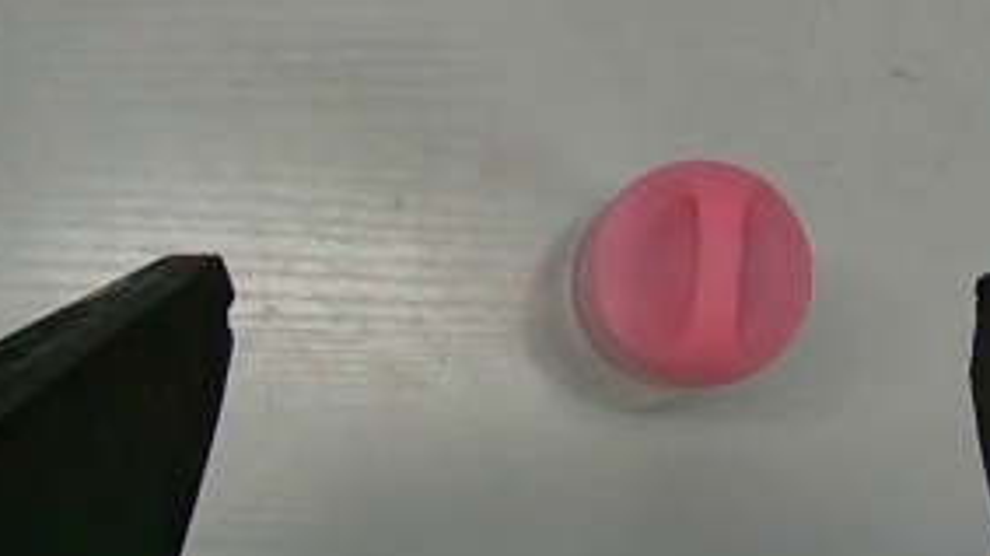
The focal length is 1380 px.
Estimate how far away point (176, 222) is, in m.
0.355
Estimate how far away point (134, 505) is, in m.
0.125
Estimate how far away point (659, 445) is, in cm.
36.3
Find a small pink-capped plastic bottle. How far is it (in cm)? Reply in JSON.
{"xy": [683, 288], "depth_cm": 24.1}
